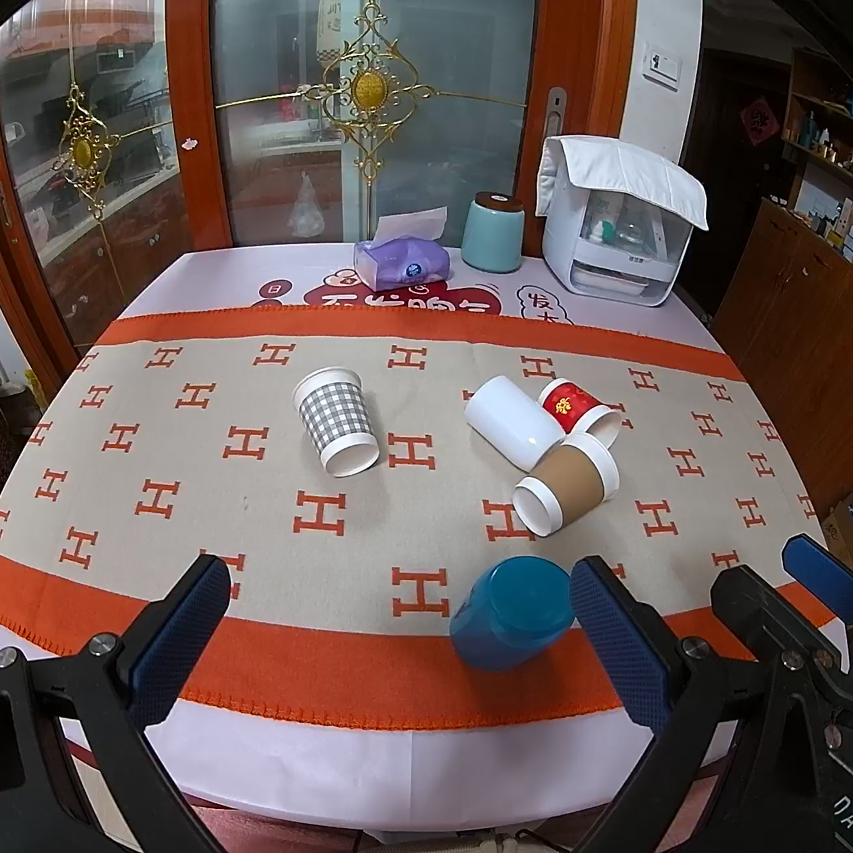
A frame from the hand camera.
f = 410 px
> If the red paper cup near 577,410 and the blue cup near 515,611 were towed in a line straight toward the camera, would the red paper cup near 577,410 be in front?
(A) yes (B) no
B
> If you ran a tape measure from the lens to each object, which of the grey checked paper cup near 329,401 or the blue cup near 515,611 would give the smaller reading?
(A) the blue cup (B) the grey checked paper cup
A
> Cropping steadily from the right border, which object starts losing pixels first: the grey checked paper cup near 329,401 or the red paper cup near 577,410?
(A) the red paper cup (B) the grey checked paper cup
A
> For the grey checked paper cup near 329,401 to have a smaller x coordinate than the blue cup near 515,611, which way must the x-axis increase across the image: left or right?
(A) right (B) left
A
